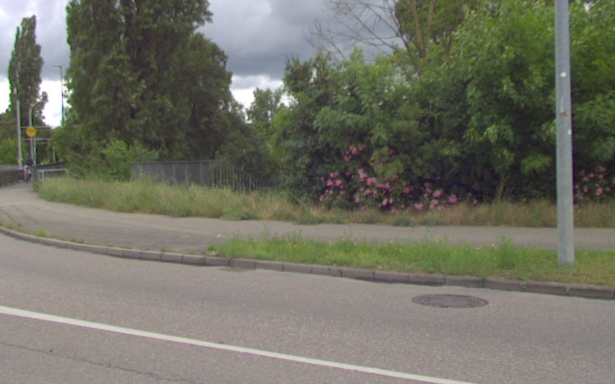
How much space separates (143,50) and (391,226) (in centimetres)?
2142

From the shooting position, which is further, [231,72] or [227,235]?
[231,72]

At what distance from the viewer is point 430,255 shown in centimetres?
984

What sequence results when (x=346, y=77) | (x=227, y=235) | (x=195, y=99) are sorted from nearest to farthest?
(x=227, y=235) → (x=346, y=77) → (x=195, y=99)

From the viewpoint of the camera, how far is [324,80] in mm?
17962

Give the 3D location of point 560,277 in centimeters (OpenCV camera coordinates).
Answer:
(314, 103, 875)

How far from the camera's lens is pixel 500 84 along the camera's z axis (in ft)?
50.1

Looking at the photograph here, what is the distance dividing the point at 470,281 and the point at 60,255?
7.51 meters

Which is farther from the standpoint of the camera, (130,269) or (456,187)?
(456,187)

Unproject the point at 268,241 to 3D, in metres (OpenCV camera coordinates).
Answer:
(-0.73, 0.87, 12.34)

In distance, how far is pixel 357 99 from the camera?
662 inches

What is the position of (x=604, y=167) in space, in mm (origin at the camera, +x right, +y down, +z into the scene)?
(6538, -547, 15509)

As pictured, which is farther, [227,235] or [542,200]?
[542,200]

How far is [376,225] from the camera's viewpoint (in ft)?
50.1

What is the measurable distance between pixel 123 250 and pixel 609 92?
12.0 meters

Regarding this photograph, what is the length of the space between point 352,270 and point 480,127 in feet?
23.3

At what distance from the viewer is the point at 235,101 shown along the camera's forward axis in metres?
42.4

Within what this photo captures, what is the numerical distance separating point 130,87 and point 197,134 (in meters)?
8.65

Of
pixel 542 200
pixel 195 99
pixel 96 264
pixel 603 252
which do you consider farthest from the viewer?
pixel 195 99

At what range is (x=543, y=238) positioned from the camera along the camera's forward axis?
40.6 feet

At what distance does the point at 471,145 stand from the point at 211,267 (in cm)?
766

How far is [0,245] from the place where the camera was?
1380cm

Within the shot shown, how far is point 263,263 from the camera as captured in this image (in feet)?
34.7
